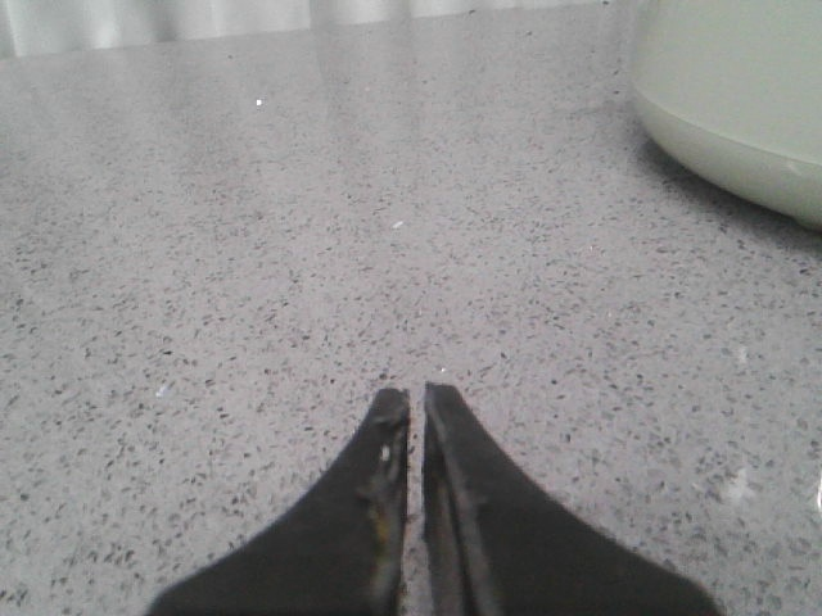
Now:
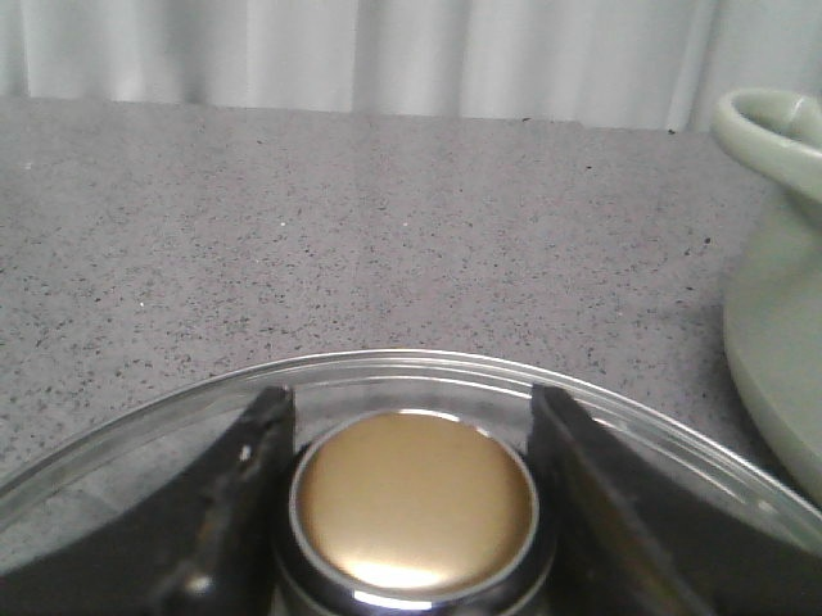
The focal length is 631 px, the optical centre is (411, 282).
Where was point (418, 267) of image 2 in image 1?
[380, 112]
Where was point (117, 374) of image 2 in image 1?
[136, 199]
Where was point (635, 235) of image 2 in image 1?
[570, 69]
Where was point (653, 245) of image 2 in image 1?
[586, 72]
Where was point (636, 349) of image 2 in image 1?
[569, 131]
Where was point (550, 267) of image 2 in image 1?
[495, 97]
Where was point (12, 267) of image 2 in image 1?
[32, 155]
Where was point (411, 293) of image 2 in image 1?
[376, 127]
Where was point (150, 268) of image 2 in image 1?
[150, 141]
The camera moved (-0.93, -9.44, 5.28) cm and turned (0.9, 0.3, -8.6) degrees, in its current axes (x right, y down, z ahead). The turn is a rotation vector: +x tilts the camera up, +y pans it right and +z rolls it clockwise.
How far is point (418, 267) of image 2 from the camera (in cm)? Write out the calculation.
Same point in image 1: (380, 112)
Lens distortion: small
Without the rotation = (380, 112) rotated by (-0.9, -0.3, 8.6) degrees = (402, 120)
Disparity in y = 120 - 267 = -147 px
Pixels from centre = 120 - 282 = -162 px
Depth = (focal length * move down - pixels from centre * move ahead) / disparity = (631 * (-9.44) - (-162) * 5.28) / (-147) = (-5956.64 - (-855.36)) / (-147) = -5101.28 / (-147) = 34.7 cm
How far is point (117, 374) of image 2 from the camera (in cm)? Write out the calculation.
Same point in image 1: (136, 199)
Lens distortion: small
Without the rotation = (136, 199) rotated by (-0.9, -0.3, 8.6) degrees = (148, 168)
Disparity in y = 168 - 374 = -206 px
Pixels from centre = 168 - 282 = -114 px
Depth = (focal length * move down - pixels from centre * move ahead) / disparity = (631 * (-9.44) - (-114) * 5.28) / (-206) = (-5956.64 - (-601.92)) / (-206) = -5354.72 / (-206) = 26.0 cm
